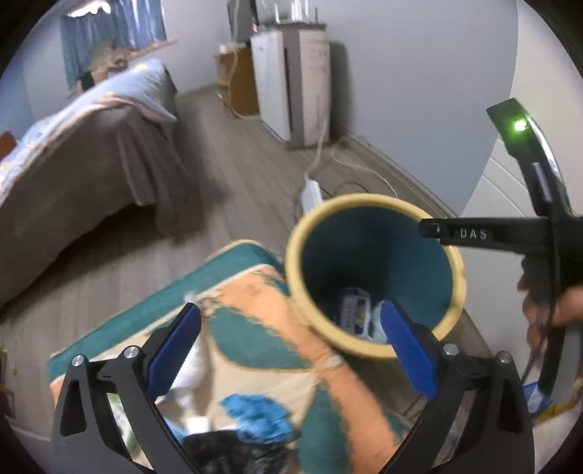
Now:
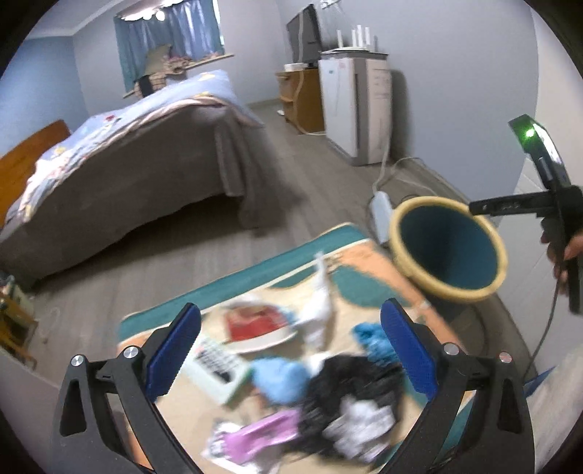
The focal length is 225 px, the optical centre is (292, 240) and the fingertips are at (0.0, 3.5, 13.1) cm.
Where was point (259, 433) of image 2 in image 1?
out of view
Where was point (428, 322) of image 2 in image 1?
[332, 388]
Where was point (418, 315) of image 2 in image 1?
[318, 380]
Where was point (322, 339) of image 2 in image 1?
[193, 405]
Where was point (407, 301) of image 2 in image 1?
[306, 359]
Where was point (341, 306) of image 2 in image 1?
[219, 362]
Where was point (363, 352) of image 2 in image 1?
[237, 428]
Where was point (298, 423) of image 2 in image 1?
out of view
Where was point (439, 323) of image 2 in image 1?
[350, 386]
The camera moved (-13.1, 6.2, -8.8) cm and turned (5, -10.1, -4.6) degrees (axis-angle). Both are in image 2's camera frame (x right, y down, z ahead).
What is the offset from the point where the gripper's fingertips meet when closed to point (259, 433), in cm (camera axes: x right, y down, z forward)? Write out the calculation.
In image 1: out of view, so can't triangulate
Depth by eye ≈ 17.3 cm
Right of the camera ≈ -3.4 cm
Down from the camera ≈ 20.6 cm
From the fingertips = (right, down, depth) − fingertips = (-3.4, 20.6, 17.3) − (0.0, 3.5, 13.1) = (-3.4, 17.1, 4.2) cm
Is that point where the fingertips would close? no
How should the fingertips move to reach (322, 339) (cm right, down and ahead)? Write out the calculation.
In image 1: (193, 405)
Lens distortion: too large to triangulate
Depth by eye ≈ 28.4 cm
Right of the camera ≈ 4.1 cm
Down from the camera ≈ 13.4 cm
From the fingertips = (right, down, depth) − fingertips = (4.1, 13.4, 28.4) − (0.0, 3.5, 13.1) = (4.1, 9.9, 15.3) cm
Is that point where the fingertips would close? no
